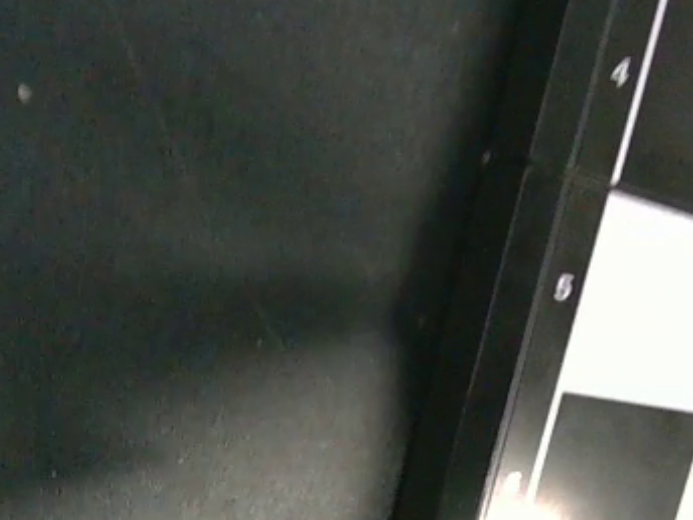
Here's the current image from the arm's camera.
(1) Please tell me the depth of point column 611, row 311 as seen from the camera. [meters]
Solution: 0.120
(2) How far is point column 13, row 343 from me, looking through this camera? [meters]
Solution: 0.109
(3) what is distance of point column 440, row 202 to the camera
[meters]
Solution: 0.125
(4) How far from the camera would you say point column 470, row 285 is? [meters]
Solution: 0.122
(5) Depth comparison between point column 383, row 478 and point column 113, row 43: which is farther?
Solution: point column 383, row 478
